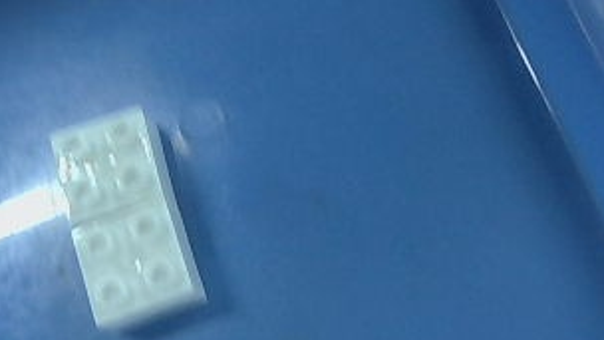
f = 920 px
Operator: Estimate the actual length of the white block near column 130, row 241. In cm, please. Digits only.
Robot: 6.7
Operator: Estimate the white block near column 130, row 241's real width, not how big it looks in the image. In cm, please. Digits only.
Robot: 3.5
